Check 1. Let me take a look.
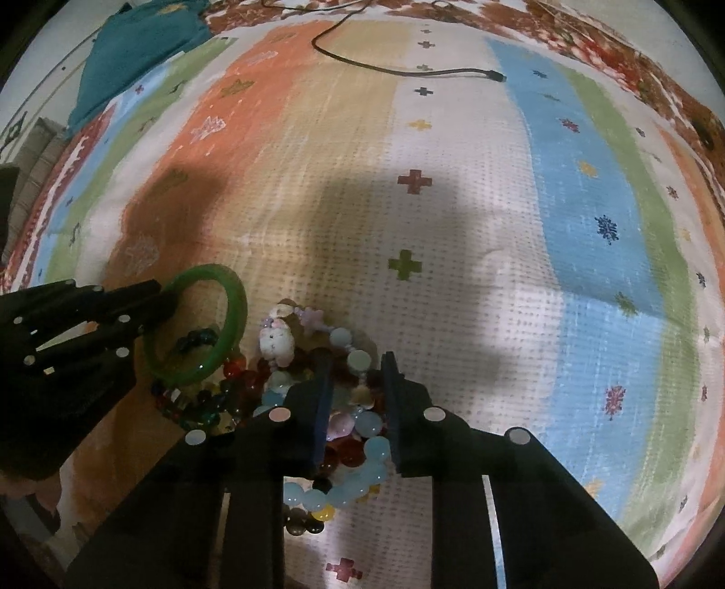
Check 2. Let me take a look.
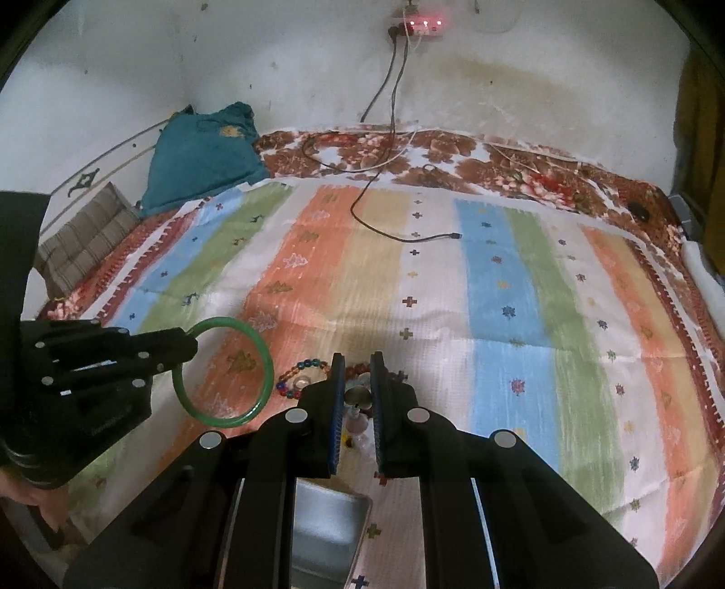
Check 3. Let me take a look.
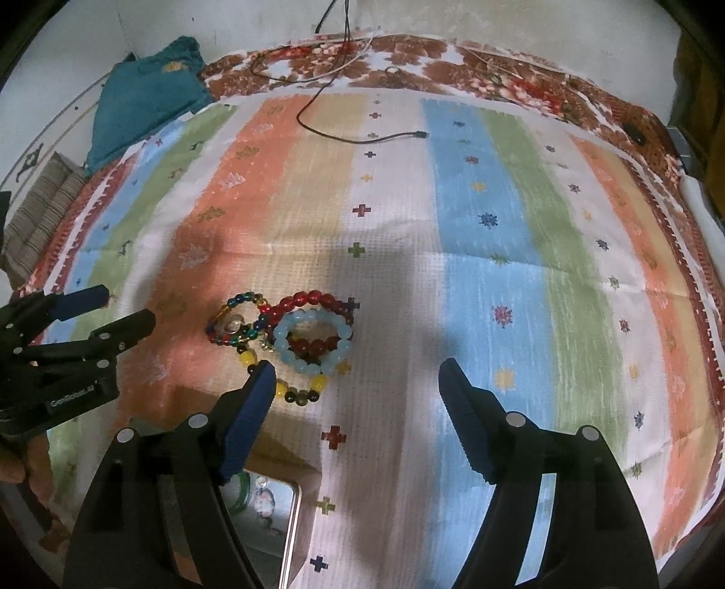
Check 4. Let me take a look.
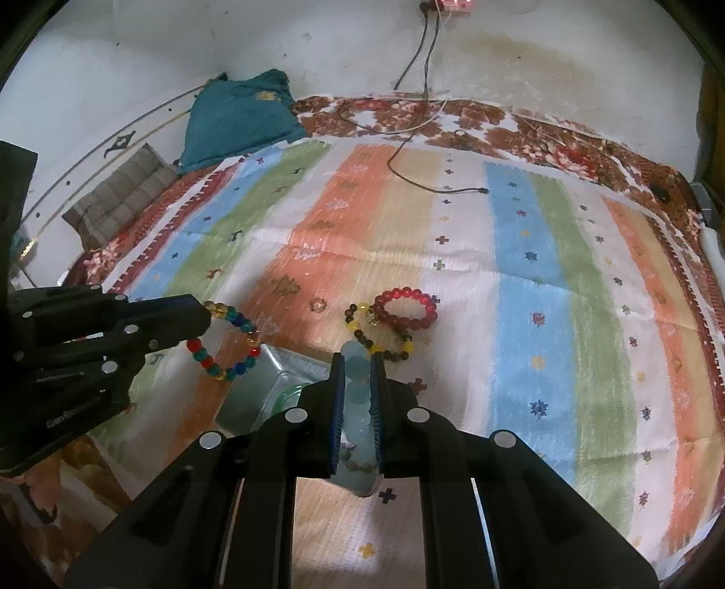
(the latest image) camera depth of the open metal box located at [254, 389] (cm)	24.2
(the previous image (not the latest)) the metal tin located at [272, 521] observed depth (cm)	15.8
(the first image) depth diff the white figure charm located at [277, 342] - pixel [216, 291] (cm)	-2.4
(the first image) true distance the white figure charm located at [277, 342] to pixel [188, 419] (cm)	6.9
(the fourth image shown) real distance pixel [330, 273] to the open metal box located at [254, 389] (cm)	18.9
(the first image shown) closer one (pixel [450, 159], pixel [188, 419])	pixel [188, 419]
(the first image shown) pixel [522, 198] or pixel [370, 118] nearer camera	pixel [522, 198]
